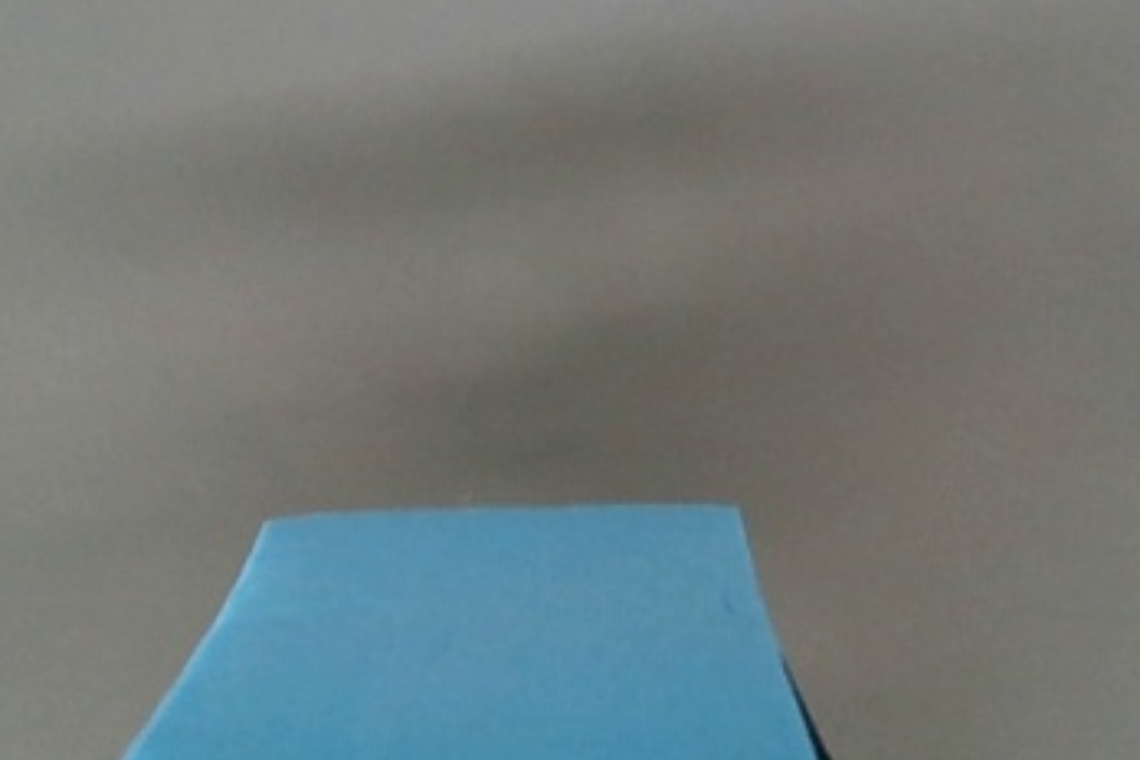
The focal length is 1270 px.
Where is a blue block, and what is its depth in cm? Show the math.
Position in the image: (466, 745)
Opposite edges: (132, 748), (810, 748)
Size in the image = 810 - 132 = 678 px
Real size ~ 6.3 cm
Depth = focal length * real size / size in the image = 1270 * 6.3 / 678 = 11.8 cm
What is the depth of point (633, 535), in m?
0.168
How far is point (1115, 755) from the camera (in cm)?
35.5
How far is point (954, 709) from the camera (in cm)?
34.9
